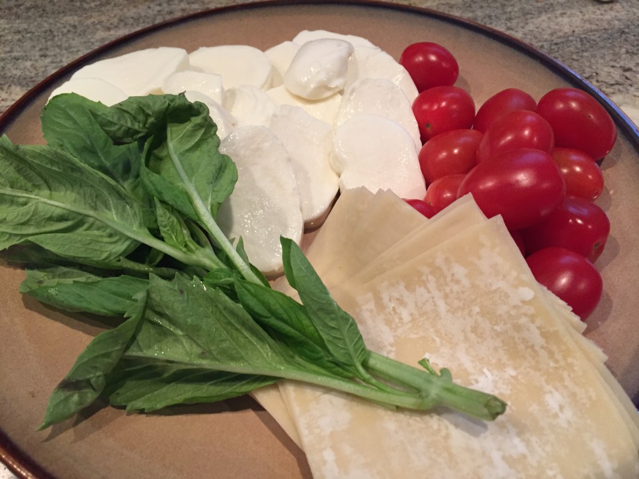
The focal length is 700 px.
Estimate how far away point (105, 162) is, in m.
0.201
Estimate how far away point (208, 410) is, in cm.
19.1
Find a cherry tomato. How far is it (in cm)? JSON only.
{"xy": [516, 186], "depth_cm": 20.1}
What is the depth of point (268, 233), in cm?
22.3
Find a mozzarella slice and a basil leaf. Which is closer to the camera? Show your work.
Mozzarella slice: at (261, 197), depth ≈ 22.8 cm
Basil leaf: at (323, 309), depth ≈ 17.4 cm
Depths: 17.4 < 22.8
Answer: basil leaf
